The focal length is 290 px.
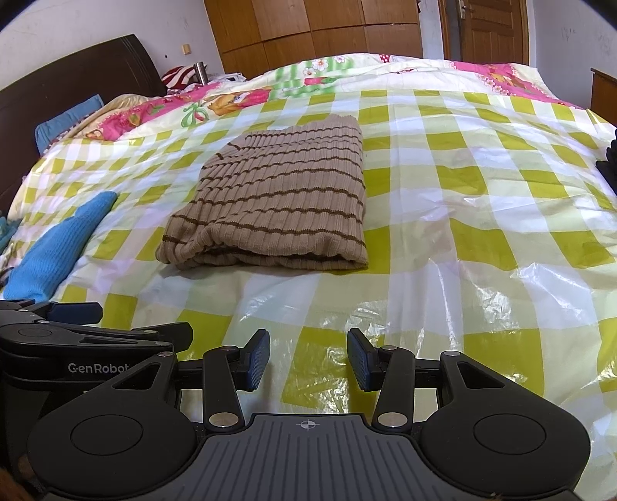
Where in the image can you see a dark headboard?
(77, 73)

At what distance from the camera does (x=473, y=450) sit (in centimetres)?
4.2

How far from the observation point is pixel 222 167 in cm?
32.0

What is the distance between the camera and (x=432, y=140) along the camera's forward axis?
354mm

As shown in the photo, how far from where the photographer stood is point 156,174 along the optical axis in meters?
0.47

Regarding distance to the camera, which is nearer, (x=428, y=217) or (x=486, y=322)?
(x=486, y=322)

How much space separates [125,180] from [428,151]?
0.58 metres

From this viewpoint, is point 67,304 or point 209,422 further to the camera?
point 67,304

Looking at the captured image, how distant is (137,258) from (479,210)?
0.37 m

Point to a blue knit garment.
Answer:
(58, 242)

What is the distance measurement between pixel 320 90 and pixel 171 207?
0.44m

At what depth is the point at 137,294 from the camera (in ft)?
0.81

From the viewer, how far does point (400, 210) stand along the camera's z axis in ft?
0.85

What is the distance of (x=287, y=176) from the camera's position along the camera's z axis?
27.3cm

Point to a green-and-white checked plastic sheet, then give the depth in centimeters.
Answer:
(481, 215), 23.4 centimeters

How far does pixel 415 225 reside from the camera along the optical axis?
0.24 metres

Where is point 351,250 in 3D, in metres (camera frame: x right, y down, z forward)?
(0.032, -0.013, 0.221)

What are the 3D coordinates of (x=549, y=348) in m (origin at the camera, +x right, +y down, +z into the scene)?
(0.153, 0.052, 0.130)

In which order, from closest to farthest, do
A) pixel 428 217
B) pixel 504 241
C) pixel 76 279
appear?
pixel 504 241 → pixel 428 217 → pixel 76 279

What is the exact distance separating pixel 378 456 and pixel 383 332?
5.46 inches
